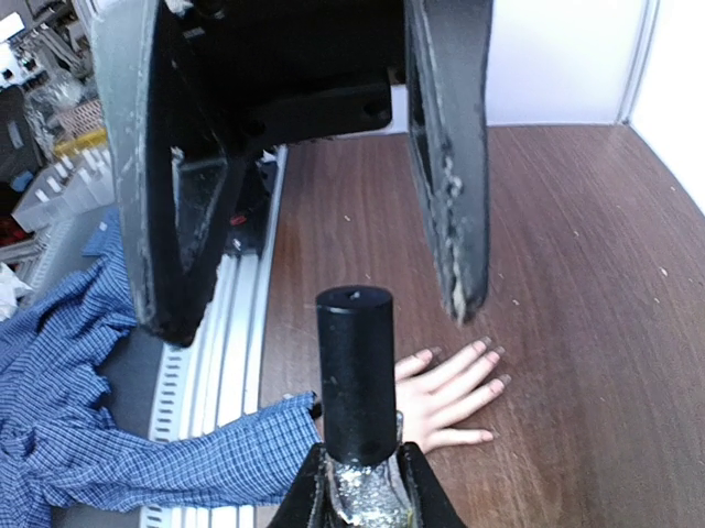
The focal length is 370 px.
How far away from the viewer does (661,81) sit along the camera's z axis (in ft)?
1.653

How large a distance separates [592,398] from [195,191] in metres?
0.393

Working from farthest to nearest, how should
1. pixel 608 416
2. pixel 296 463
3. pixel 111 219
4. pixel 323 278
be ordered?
pixel 111 219, pixel 323 278, pixel 608 416, pixel 296 463

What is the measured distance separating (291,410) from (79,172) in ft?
2.151

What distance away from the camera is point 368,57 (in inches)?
3.78

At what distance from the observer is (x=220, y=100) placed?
97 mm

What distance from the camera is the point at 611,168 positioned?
52.4 centimetres

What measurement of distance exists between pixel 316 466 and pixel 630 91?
88.1cm

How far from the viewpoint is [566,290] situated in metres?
0.397

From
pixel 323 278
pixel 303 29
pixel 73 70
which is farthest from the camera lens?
pixel 73 70

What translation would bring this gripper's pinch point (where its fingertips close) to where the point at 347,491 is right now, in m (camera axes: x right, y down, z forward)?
(-0.004, -0.007, -0.025)

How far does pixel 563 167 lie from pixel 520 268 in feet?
0.789

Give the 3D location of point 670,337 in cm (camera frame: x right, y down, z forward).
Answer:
(37.6, 9.1, 33.4)

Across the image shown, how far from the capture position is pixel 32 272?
20.63 inches

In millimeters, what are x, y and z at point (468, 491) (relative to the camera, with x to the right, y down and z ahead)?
(99, 206, 281)

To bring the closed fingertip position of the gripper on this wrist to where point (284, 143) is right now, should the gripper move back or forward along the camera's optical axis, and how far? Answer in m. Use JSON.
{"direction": "forward", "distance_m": 0.028}

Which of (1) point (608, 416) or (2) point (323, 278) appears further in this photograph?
(2) point (323, 278)

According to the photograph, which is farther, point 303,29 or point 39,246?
point 39,246

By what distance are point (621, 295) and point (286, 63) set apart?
1.508 ft

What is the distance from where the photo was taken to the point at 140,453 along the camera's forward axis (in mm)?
285

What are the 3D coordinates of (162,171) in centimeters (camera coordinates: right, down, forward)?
(-3.6, -1.7, 6.1)

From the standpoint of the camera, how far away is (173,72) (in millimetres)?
68

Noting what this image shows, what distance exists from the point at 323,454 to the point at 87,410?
1.299ft

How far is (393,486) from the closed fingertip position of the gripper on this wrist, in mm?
26

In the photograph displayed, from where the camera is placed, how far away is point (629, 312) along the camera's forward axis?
1.193ft

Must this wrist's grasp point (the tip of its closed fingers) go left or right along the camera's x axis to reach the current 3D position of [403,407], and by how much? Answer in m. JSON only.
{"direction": "right", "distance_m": 0.039}

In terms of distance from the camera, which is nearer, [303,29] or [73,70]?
[303,29]
